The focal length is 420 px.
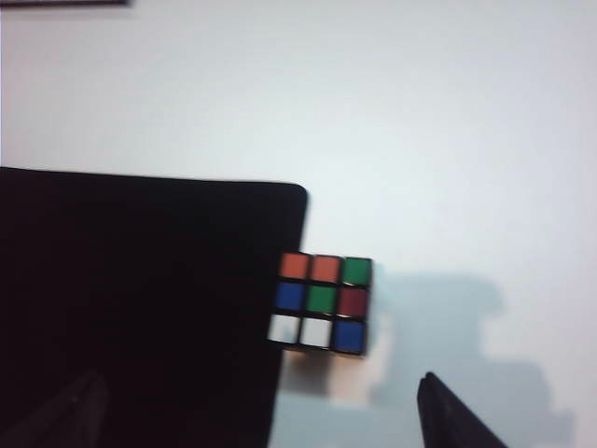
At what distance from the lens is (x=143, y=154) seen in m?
0.391

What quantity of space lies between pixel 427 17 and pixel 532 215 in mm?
210

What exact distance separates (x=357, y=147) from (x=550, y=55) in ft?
0.588

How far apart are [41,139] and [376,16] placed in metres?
0.347

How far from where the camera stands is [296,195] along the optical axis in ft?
1.133

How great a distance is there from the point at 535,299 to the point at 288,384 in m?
0.178

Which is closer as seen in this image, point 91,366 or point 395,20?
point 91,366

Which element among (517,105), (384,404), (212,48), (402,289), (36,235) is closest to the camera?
(384,404)

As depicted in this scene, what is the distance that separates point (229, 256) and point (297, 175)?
0.088 m

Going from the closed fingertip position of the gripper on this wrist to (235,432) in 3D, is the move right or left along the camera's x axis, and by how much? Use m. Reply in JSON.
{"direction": "left", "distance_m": 0.037}

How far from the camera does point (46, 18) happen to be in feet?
1.618

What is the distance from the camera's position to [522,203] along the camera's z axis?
0.314m

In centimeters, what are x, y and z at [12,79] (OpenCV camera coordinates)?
(-31.8, -15.6, 46.2)

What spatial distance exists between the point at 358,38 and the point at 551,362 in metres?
0.310

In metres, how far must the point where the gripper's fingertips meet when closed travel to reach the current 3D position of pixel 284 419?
0.214

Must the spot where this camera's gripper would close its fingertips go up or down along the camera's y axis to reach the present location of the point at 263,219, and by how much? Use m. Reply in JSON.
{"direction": "up", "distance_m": 0.040}

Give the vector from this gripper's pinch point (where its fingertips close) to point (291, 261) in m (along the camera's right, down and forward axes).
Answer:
(0.001, -0.013, 0.171)

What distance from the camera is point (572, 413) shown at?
261 millimetres

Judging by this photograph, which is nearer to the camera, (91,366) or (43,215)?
(91,366)

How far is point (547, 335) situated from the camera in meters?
0.279

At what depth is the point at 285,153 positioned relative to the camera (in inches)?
14.39

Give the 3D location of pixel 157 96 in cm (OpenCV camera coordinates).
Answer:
(-14.3, -12.3, 41.6)

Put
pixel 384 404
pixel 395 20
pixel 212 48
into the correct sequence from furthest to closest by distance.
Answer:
pixel 212 48 > pixel 395 20 > pixel 384 404

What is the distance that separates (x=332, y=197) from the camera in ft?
1.123

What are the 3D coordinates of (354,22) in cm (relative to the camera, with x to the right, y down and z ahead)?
(4.9, -19.1, 40.8)

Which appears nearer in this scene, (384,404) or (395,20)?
(384,404)

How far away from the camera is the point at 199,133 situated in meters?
0.390
